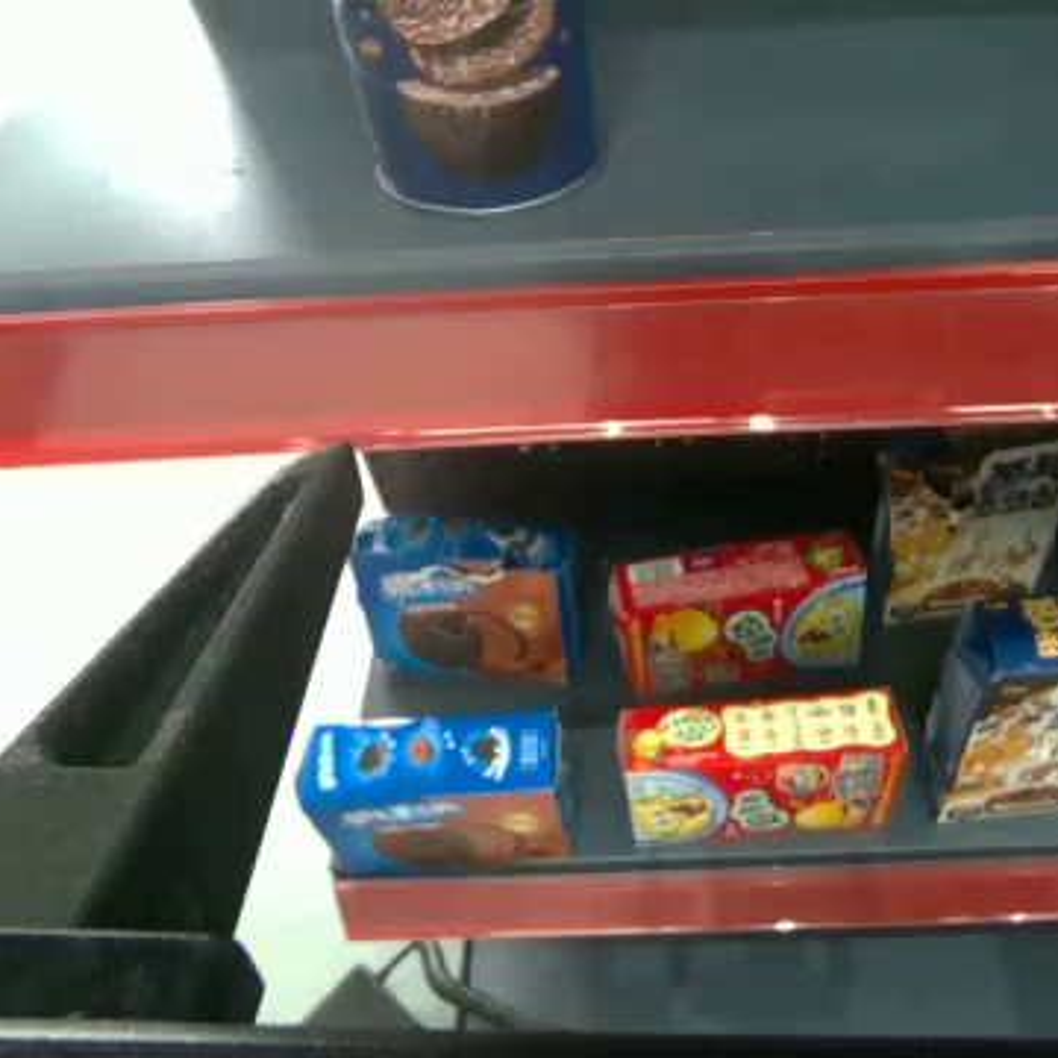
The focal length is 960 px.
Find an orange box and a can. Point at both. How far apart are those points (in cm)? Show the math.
Orange box: pixel (745, 768), depth ≈ 51.0 cm
Can: pixel (468, 63), depth ≈ 22.8 cm
Gap across the image ≈ 25.3 cm
Depth gap = 51.0 - 22.8 = 28.2 cm
Distance = √(gap across the image² + depth gap²) = √(25.3² + 28.2²) = 37.9 cm
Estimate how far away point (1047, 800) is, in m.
0.552
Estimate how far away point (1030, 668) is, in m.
0.454
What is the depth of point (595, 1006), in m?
0.882
